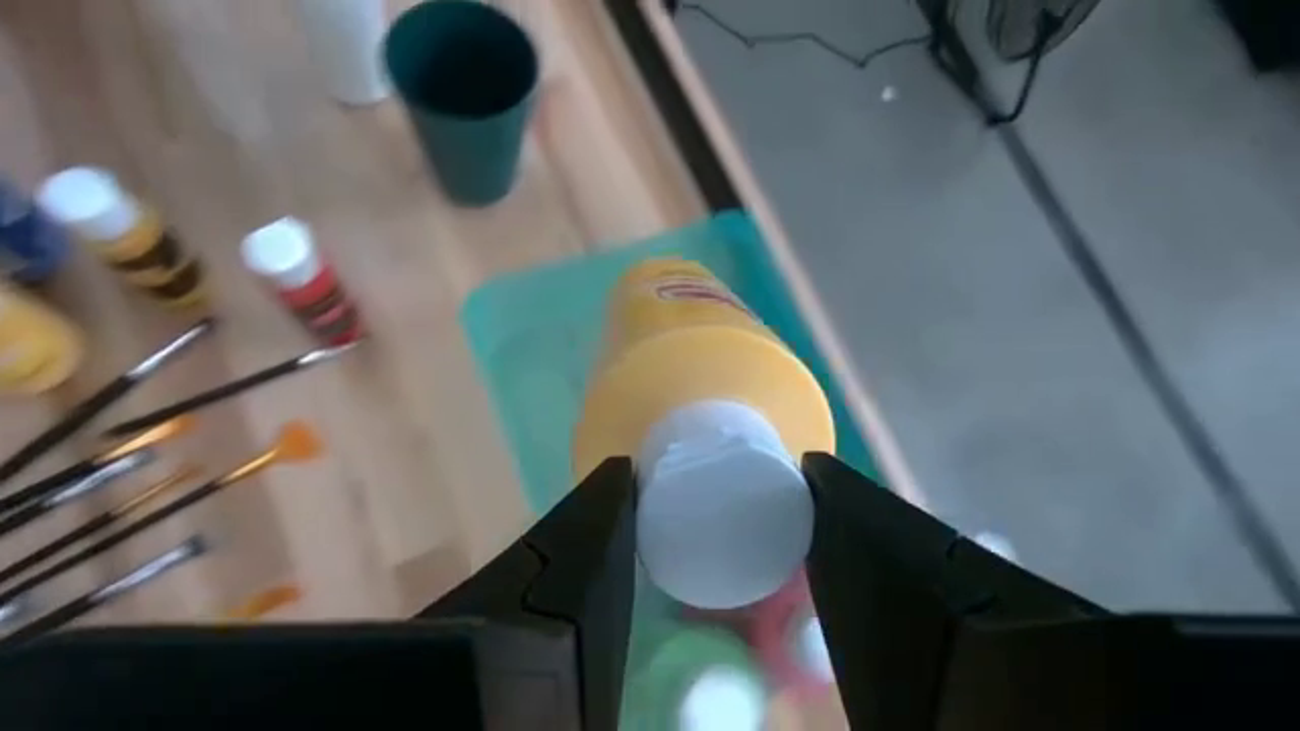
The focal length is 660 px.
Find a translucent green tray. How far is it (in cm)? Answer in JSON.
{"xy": [535, 313], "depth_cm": 42.3}
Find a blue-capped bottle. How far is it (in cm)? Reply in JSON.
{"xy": [33, 236], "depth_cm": 35.1}
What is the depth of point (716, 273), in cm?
44.1
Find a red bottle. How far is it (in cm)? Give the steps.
Position in the image: (281, 256)
Edges: (280, 300), (333, 269)
Size in the image = √((333 − 280)² + (300 − 269)²) = 61 px
Actual size ≈ 2.9 cm
Depth = focal length × actual size / size in the image = 660 × 2.9 / 61 = 31.4 cm
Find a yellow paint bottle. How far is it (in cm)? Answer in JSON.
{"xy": [705, 405], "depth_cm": 10.7}
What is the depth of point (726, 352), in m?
0.12
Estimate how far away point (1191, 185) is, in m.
1.84
